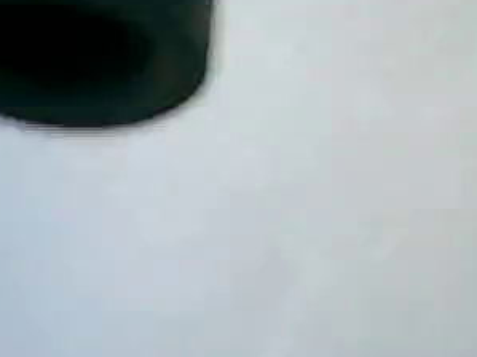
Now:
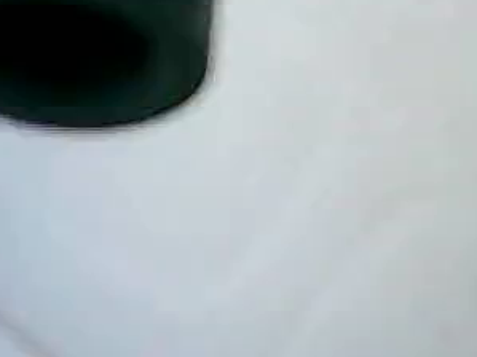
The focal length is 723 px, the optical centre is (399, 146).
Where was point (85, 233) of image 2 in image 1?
[53, 186]
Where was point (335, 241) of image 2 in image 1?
[343, 200]
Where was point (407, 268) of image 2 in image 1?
[427, 232]
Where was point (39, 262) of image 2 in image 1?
[4, 218]
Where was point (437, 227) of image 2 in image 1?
[464, 185]
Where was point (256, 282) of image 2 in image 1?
[252, 245]
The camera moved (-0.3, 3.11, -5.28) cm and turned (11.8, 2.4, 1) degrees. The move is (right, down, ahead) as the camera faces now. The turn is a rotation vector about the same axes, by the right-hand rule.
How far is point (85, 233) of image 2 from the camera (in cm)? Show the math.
Same point in image 1: (53, 186)
Lens distortion: small
Corrected for the turn = (53, 186) rotated by (-11.8, -2.4, -1) degrees = (4, 349)
Disparity in y = 349 - 233 = 116 px
Pixels from centre = 349 - 146 = 203 px
Depth = (focal length · move down - pixels from centre · move ahead) / disparity = (723 · 3.11 - 203 · (-5.28)) / 116 = (2248.53 - (-1071.84)) / 116 = 3320.37 / 116 = 28.6 cm
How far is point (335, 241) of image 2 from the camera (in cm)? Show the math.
Same point in image 1: (343, 200)
Lens distortion: small
Corrected for the turn = (343, 200) rotated by (-11.8, -2.4, -1) degrees = (312, 356)
Disparity in y = 356 - 241 = 115 px
Pixels from centre = 356 - 146 = 210 px
Depth = (focal length · move down - pixels from centre · move ahead) / disparity = (723 · 3.11 - 210 · (-5.28)) / 115 = (2248.53 - (-1108.8)) / 115 = 3357.33 / 115 = 29.2 cm
